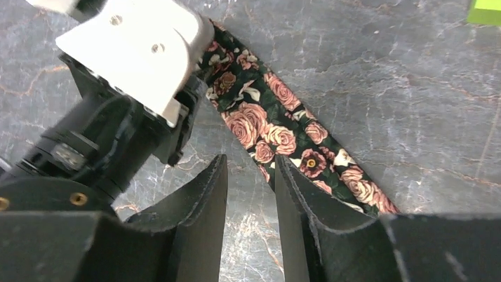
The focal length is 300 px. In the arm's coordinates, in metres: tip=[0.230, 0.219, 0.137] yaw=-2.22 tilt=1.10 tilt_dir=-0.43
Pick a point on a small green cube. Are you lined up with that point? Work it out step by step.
Small green cube: pixel (496, 5)
Where the gripper would land, going straight down: (308, 167)
Gap right in the picture ~ 0.140 m
Gap up in the picture ~ 0.108 m
Picture right, in the arm's axes = (cos(yaw), sin(yaw)) = (cos(-2.22), sin(-2.22)) = (-0.605, -0.797)
Picture up, in the arm's axes = (-sin(yaw), cos(yaw)) = (0.797, -0.605)
Move = gap right * picture right + gap up * picture up = 0.140 * (-0.605, -0.797) + 0.108 * (0.797, -0.605) = (0.001, -0.177) m
New position = tip + move = (0.230, 0.219) + (0.001, -0.177) = (0.231, 0.042) m
Length of the move = sqrt(0.001**2 + (-0.177)**2) = 0.177 m
Lined up (within 0.02 m)? 0.177 >= 0.02, so no
